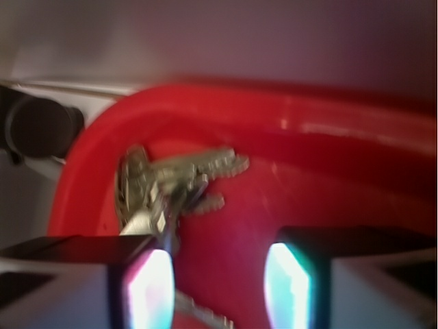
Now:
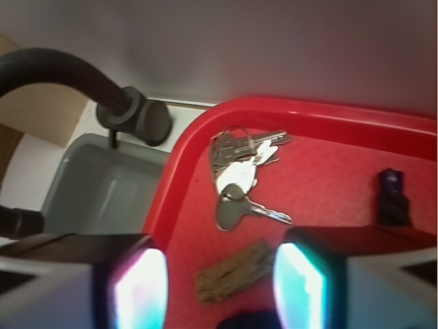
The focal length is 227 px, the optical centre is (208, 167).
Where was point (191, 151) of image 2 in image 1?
[85, 184]
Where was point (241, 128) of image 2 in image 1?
[165, 140]
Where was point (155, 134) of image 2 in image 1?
[43, 150]
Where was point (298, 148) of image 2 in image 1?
[259, 187]
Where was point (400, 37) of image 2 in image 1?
out of view
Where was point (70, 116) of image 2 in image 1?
out of view
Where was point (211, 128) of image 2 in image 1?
[111, 143]
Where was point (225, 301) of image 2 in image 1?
out of view
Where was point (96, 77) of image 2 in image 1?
out of view
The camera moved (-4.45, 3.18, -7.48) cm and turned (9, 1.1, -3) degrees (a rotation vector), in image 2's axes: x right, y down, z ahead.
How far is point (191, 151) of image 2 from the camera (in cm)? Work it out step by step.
Same point in image 1: (85, 184)
Lens distortion: small
With the camera's turn undone = (85, 184) rotated by (-9, -1.1, 3) degrees = (75, 214)
Shift in x = 75 - 191 = -116 px
Pixels from centre = 75 - 208 = -133 px
Depth = (focal length · move right - pixels from centre · move ahead) / shift = (227 · (-4.45) - (-133) · (-7.48)) / (-116) = (-1010.15 - 994.84) / (-116) = -2004.99 / (-116) = 17.3 cm
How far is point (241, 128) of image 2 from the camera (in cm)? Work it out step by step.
Same point in image 1: (165, 140)
Lens distortion: small
With the camera's turn undone = (165, 140) rotated by (-9, -1.1, 3) degrees = (161, 173)
Shift in x = 161 - 241 = -80 px
Pixels from centre = 161 - 208 = -47 px
Depth = (focal length · move right - pixels from centre · move ahead) / shift = (227 · (-4.45) - (-47) · (-7.48)) / (-80) = (-1010.15 - 351.56) / (-80) = -1361.71 / (-80) = 17.0 cm
